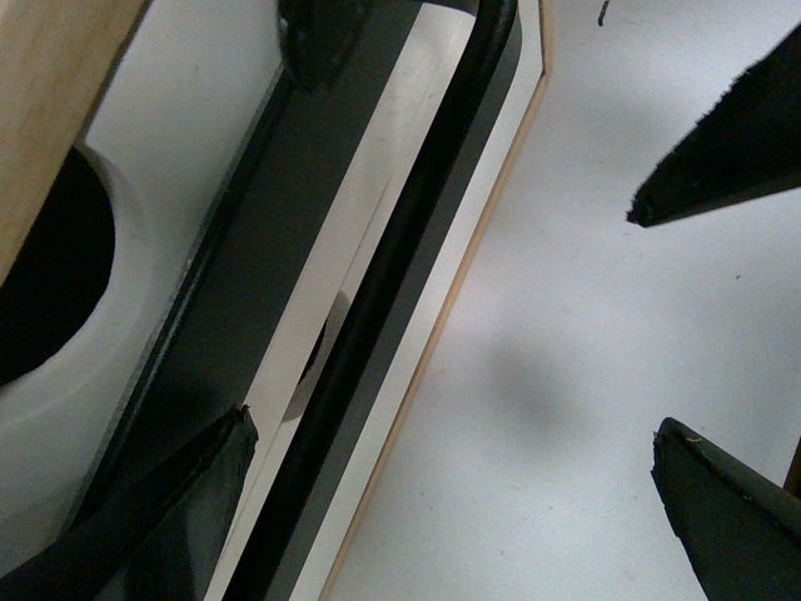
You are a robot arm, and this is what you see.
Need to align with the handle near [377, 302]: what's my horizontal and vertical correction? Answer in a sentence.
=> In its own frame, the gripper should go toward the handle near [377, 302] by 0.013 meters left and 0.025 meters up.
